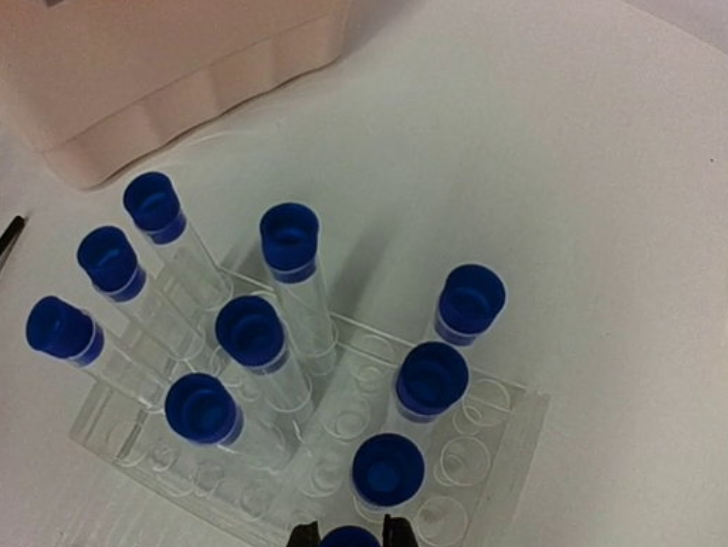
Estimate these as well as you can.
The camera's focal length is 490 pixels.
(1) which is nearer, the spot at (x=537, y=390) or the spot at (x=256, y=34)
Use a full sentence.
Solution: Weighing the spot at (x=537, y=390) against the spot at (x=256, y=34) for camera distance, the nearer is the spot at (x=537, y=390).
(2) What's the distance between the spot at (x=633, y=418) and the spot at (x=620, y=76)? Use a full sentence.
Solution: As the crow flies, the spot at (x=633, y=418) to the spot at (x=620, y=76) is 22.0 centimetres.
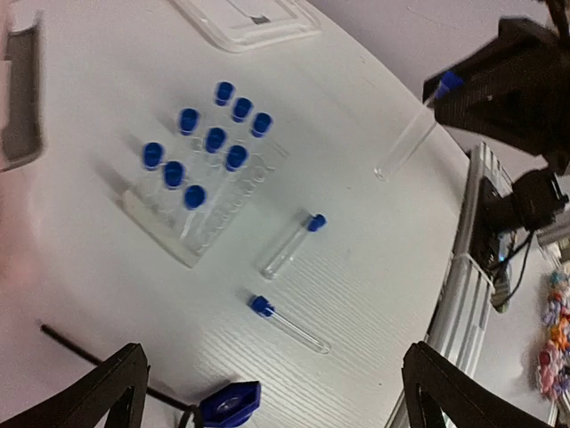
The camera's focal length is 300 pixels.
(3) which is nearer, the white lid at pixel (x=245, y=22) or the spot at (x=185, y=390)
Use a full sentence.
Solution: Weighing the white lid at pixel (x=245, y=22) against the spot at (x=185, y=390) for camera distance, the nearer is the spot at (x=185, y=390).
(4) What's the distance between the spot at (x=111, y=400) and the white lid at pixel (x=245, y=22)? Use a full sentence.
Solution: As the crow flies, the spot at (x=111, y=400) to the white lid at pixel (x=245, y=22) is 45.3 centimetres.
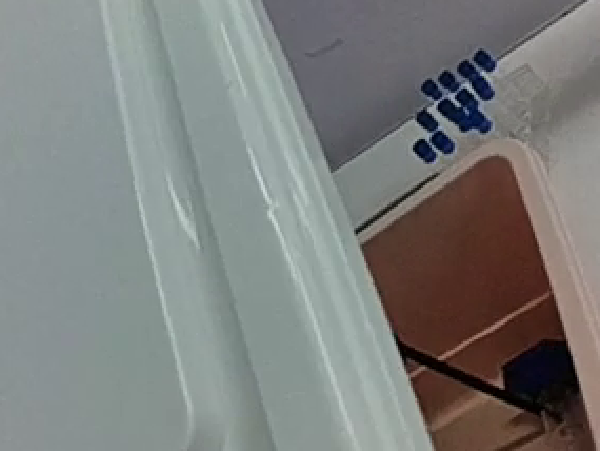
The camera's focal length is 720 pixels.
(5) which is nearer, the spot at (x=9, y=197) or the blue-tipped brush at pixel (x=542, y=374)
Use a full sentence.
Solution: Weighing the spot at (x=9, y=197) against the blue-tipped brush at pixel (x=542, y=374) for camera distance, the nearer is the spot at (x=9, y=197).
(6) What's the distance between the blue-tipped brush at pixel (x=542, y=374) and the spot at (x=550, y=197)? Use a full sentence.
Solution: As the crow flies, the blue-tipped brush at pixel (x=542, y=374) to the spot at (x=550, y=197) is 12.0 centimetres.
